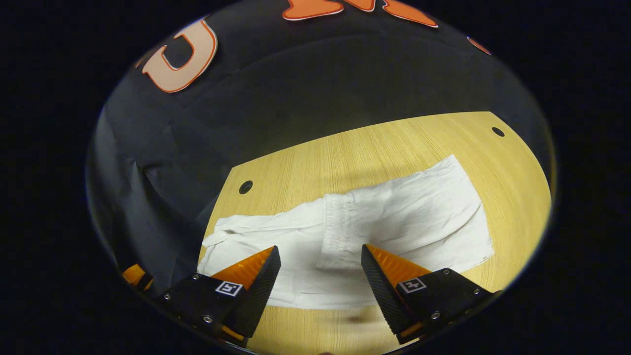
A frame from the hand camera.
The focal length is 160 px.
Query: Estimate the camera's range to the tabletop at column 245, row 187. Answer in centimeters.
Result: About 45.8 cm.
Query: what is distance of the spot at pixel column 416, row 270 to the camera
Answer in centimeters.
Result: About 7.8 cm.
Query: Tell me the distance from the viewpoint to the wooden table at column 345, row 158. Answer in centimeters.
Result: About 38.5 cm.
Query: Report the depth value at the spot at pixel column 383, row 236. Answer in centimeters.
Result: About 20.4 cm.
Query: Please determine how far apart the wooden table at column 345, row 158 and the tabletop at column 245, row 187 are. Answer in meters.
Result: About 0.314 m.
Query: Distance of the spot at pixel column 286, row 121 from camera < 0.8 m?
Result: Yep.
